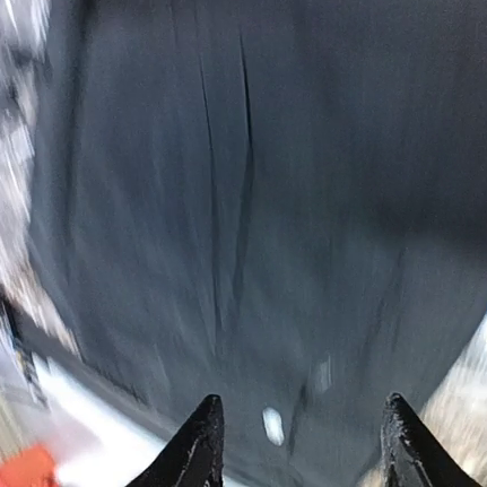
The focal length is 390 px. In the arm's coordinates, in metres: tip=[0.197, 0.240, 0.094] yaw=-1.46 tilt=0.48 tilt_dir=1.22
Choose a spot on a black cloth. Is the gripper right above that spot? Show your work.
Black cloth: pixel (301, 142)
Where the gripper would land: (380, 298)
Error right in the picture ≈ -0.039 m
Error up in the picture ≈ 0.065 m
Picture right, in the arm's axes = (cos(yaw), sin(yaw)) = (cos(-1.46), sin(-1.46)) = (0.111, -0.994)
Picture up, in the arm's axes = (-sin(yaw), cos(yaw)) = (0.994, 0.111)
Move = error right · picture right + error up · picture up = -0.039 · (0.111, -0.994) + 0.065 · (0.994, 0.111) = (0.060, 0.046) m
New position = tip + move = (0.197, 0.240) + (0.060, 0.046) = (0.257, 0.286) m
Distance to move = √(0.060² + 0.046²) = 0.076 m
Lined up (within 0.02 m)? 0.076 ≥ 0.02, so no
